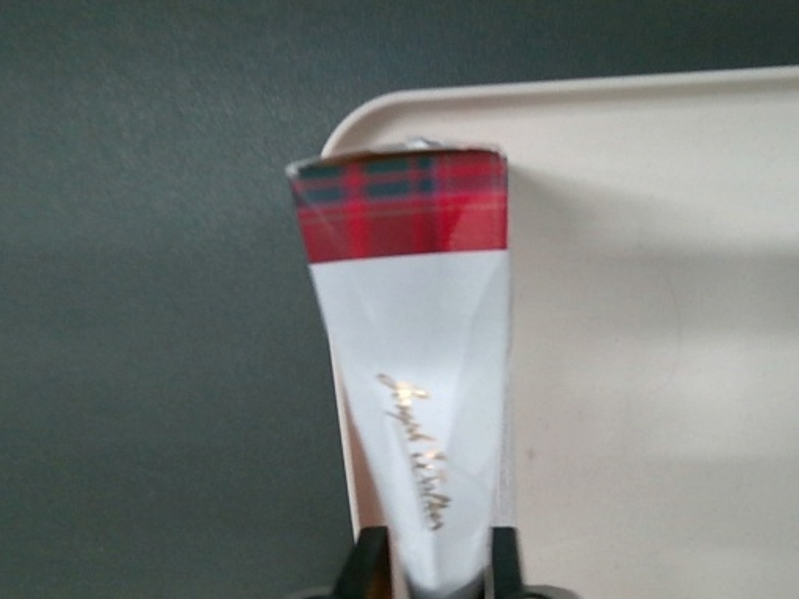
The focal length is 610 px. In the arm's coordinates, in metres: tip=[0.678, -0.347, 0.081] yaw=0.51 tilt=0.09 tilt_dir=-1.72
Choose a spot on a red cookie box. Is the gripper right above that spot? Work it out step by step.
Red cookie box: at (420, 354)
Where the gripper would land: (432, 555)
Gap right in the picture ≈ 0.002 m
Gap up in the picture ≈ 0.061 m
Picture right, in the arm's axes = (cos(yaw), sin(yaw)) = (cos(0.51), sin(0.51)) = (0.873, 0.488)
Picture up, in the arm's axes = (-sin(yaw), cos(yaw)) = (-0.488, 0.873)
Move = gap right · picture right + gap up · picture up = 0.002 · (0.873, 0.488) + 0.061 · (-0.488, 0.873) = (-0.028, 0.054) m
Goal = tip + move = (0.678, -0.347) + (-0.028, 0.054) = (0.650, -0.293) m
Length of the move = √((-0.028)² + 0.054²) = 0.061 m
Lined up (within 0.02 m)? 0.061 ≥ 0.02, so no
